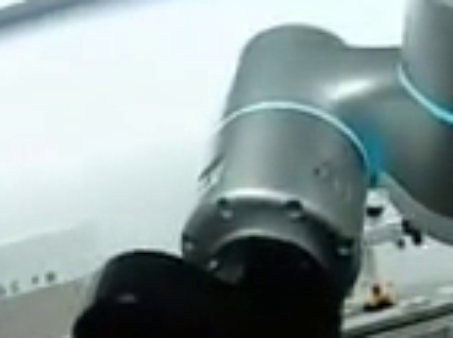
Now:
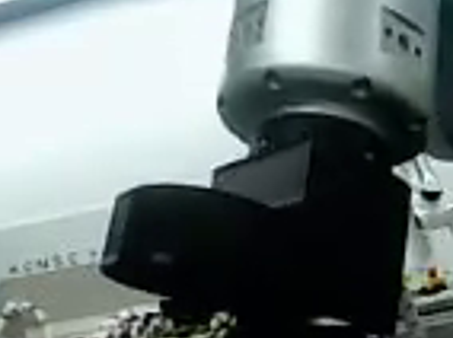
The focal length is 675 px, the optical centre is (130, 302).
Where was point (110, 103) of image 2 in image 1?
[46, 128]
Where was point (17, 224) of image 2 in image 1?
out of view
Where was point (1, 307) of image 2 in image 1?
out of view
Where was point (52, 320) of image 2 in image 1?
out of view
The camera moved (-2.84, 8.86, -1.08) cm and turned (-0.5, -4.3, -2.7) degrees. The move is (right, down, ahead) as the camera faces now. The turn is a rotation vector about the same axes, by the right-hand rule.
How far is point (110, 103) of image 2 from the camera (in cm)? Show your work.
In image 1: (46, 128)
Lens distortion: too large to triangulate
Depth ≈ 321.3 cm
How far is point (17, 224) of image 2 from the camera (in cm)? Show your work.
In image 1: out of view, so can't triangulate
Depth ≈ 325.8 cm
